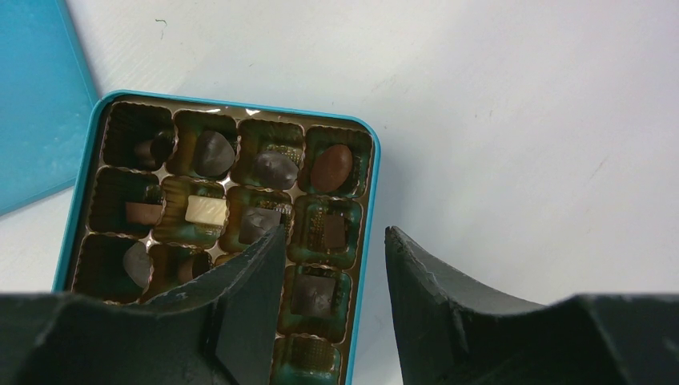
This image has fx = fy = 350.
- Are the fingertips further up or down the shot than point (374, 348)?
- The fingertips are further up in the shot.
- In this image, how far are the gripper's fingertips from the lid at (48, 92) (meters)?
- The gap is 0.285 meters.
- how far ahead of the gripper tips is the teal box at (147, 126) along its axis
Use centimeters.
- About 10.4 centimeters, forward only.
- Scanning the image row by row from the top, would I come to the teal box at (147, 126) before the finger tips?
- Yes.
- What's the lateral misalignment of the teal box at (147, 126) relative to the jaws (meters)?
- Estimate: 0.129 meters left.
